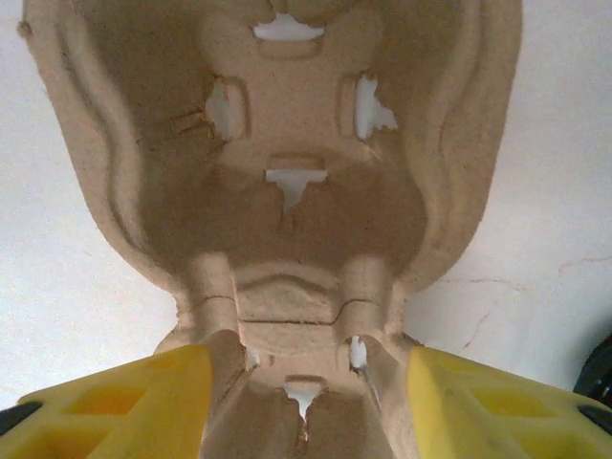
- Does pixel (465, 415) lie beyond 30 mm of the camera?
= Yes.
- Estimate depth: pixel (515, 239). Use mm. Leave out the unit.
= 141
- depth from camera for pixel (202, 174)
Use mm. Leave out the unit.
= 126
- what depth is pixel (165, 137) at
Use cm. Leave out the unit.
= 10.3
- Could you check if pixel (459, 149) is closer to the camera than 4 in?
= Yes.
